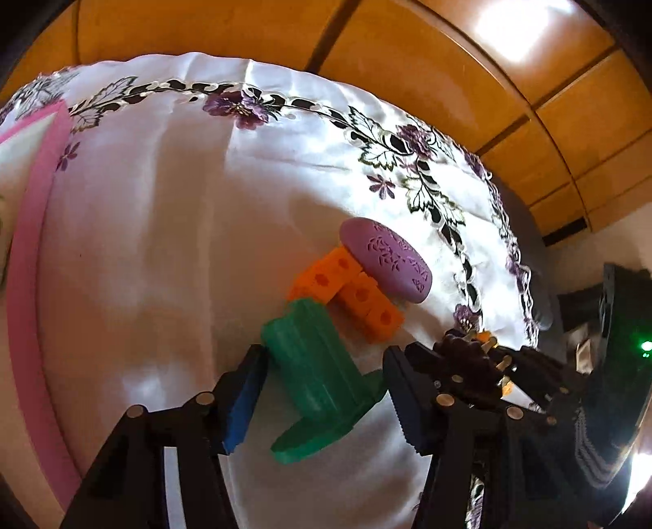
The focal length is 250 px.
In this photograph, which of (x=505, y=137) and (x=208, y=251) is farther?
(x=505, y=137)

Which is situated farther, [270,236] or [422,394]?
[270,236]

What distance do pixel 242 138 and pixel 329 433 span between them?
0.19m

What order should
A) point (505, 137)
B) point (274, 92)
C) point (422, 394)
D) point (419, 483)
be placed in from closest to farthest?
point (422, 394) → point (419, 483) → point (274, 92) → point (505, 137)

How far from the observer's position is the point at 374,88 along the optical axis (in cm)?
29.2

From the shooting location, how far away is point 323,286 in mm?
127

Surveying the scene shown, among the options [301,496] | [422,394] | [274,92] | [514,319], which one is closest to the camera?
[422,394]

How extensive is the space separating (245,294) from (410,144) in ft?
0.83

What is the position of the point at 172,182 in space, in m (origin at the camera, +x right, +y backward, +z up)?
(-0.093, -0.124, 0.063)

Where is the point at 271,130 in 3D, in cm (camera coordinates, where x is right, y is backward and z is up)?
(-4.2, -17.0, 12.4)

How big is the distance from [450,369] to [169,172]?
0.682ft

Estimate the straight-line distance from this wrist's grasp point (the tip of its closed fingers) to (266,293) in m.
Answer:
0.04

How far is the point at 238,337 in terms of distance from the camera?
11.9cm

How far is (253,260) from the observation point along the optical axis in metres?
0.14

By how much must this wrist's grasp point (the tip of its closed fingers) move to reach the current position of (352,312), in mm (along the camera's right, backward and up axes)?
(16, -7, 20)

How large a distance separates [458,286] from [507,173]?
19.74 inches

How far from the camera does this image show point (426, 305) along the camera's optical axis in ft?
0.60

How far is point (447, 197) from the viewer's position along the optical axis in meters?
0.25

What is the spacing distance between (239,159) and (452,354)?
18.5 centimetres

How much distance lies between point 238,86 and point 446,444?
0.28m

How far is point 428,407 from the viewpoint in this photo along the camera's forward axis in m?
0.07

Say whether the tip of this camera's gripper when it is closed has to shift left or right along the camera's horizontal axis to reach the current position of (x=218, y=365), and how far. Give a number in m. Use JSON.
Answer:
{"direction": "left", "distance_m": 0.051}

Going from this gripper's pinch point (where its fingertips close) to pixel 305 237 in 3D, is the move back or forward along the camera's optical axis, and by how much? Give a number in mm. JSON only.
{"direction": "forward", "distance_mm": 23}

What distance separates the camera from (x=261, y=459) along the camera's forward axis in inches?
4.04

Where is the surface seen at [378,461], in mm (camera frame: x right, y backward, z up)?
(34, -127, -112)

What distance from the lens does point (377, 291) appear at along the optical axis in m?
0.14
